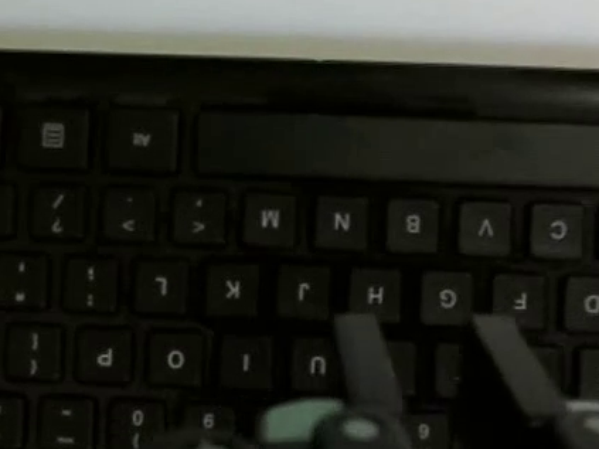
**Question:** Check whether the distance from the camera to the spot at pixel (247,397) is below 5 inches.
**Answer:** Nope.

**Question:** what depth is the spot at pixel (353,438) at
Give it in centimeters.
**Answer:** 12.5

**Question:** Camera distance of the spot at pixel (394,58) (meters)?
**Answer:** 0.294

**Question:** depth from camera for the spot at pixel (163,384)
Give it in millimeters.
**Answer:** 272

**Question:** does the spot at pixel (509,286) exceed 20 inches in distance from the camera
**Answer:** Nope.

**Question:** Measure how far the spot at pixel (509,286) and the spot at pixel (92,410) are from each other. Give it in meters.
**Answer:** 0.115

